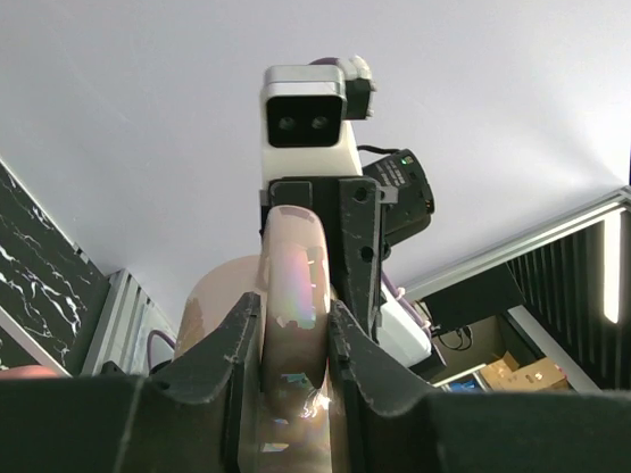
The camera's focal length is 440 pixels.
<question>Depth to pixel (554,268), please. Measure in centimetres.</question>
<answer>385.5</answer>
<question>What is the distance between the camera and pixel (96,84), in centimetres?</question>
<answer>61.3</answer>
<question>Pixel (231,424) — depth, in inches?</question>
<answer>2.4</answer>
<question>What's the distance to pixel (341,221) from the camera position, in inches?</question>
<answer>9.4</answer>
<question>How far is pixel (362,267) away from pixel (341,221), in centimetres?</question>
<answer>2.8</answer>
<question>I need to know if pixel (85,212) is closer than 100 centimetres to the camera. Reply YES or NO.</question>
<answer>YES</answer>
